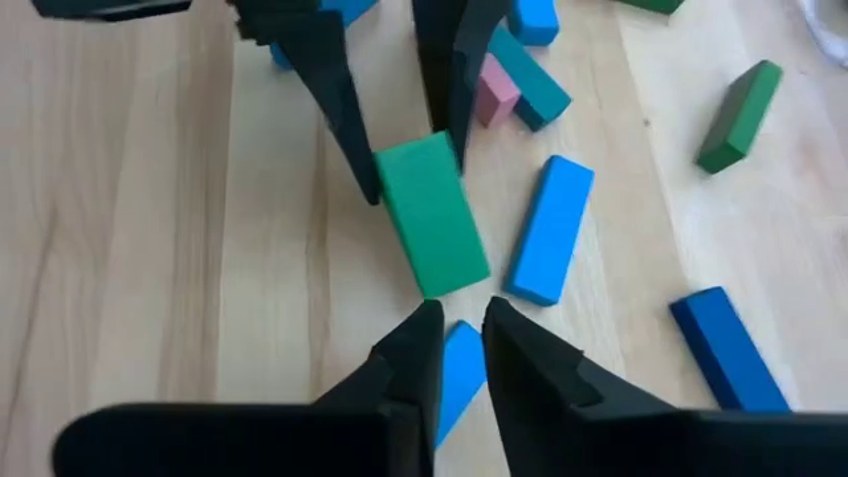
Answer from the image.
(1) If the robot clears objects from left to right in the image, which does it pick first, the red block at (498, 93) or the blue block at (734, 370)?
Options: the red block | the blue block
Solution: the red block
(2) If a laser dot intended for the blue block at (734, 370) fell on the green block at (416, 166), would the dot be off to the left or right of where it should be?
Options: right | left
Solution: left
